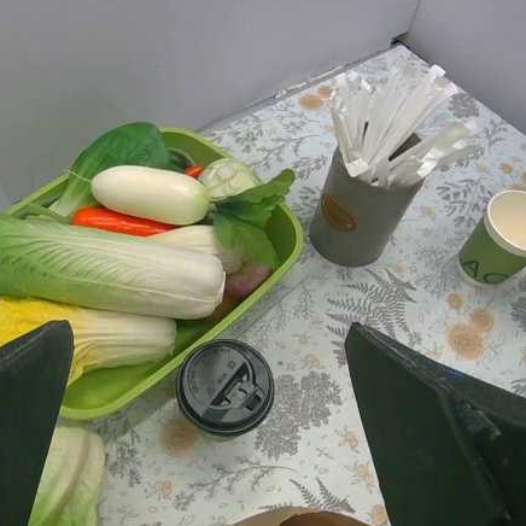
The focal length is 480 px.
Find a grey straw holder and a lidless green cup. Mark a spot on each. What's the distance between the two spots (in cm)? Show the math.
Grey straw holder: pixel (358, 215), depth ≈ 54.1 cm
Lidless green cup: pixel (521, 227), depth ≈ 53.8 cm
Gap across the image ≈ 18.8 cm
Depth gap = 54.1 − 53.8 = 0.3 cm
Straight-line distance = √(gap across the image² + depth gap²) = √(18.8² + 0.3²) = 18.8 cm
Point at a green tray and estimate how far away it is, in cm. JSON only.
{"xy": [106, 390], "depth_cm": 52.2}
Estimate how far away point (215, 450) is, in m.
0.507
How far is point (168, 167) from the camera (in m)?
0.565
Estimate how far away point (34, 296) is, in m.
0.468
